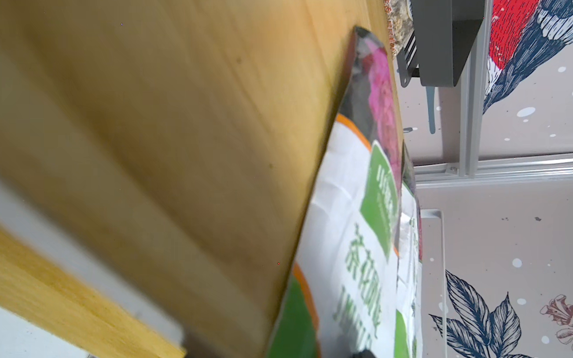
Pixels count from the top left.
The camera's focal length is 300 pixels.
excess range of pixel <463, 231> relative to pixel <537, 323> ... 12.7 cm.
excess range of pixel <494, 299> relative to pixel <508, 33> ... 10.1 cm.
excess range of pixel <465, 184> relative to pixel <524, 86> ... 16.4 cm.
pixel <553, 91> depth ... 53.4 cm.
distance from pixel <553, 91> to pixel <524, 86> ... 4.5 cm.
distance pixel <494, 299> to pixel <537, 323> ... 6.8 cm.
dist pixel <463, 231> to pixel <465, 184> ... 11.0 cm.
